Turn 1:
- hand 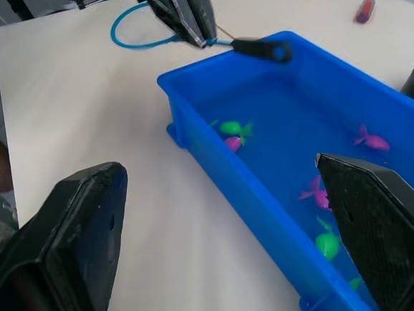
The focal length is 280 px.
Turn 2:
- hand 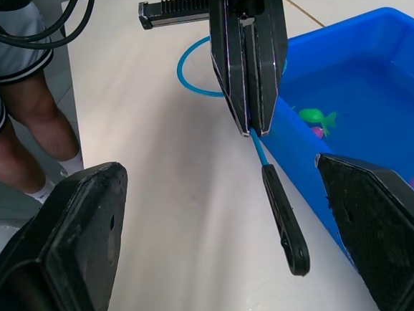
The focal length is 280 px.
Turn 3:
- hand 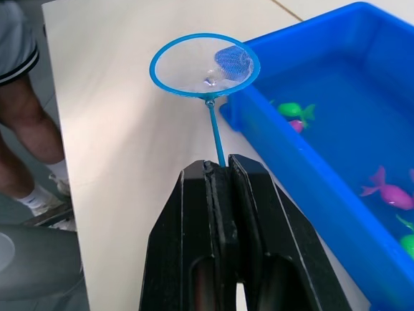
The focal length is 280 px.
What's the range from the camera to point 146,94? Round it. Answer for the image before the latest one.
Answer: 38 centimeters
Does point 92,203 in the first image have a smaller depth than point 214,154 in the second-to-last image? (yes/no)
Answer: yes
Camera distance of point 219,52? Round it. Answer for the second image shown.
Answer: 13 centimeters
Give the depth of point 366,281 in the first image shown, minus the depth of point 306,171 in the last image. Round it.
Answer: -14 centimeters
